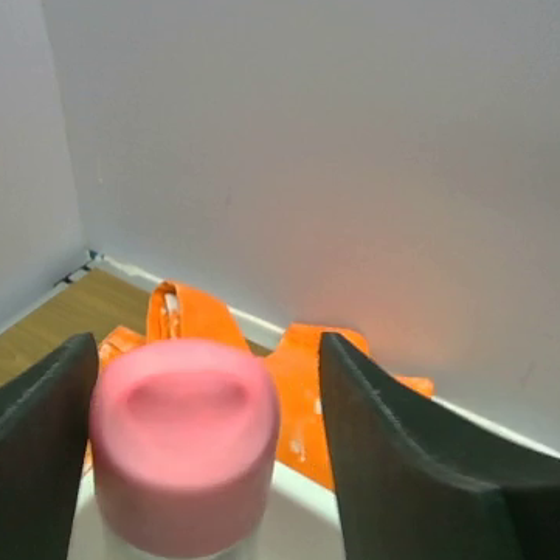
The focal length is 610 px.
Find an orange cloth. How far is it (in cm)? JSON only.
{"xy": [183, 311], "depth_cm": 52.6}
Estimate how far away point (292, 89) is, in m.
0.498
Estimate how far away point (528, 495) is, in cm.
4.6
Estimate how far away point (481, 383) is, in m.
0.538
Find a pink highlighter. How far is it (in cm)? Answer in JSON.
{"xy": [183, 419], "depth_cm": 12.9}
